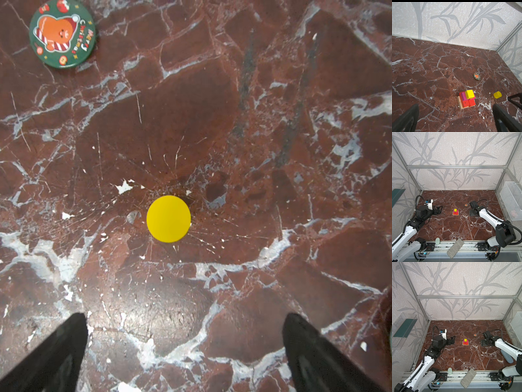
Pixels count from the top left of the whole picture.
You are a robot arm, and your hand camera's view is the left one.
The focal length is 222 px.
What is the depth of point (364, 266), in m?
0.192
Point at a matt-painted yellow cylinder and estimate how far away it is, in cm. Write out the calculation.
Pixel: (168, 219)
Edges: (158, 240), (179, 198)
Apparent size = √((179 - 158)² + (240 - 198)²) = 47 px
Actual size ≈ 3.0 cm
Distance from the camera = focal length · actual size / apparent size = 222 · 3.0 / 47 = 14.2 cm
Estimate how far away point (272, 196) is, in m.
0.186
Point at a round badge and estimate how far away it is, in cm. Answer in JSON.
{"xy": [62, 33], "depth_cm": 16.4}
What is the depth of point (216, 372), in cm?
18.7
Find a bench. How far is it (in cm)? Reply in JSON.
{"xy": [318, 169], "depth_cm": 18.7}
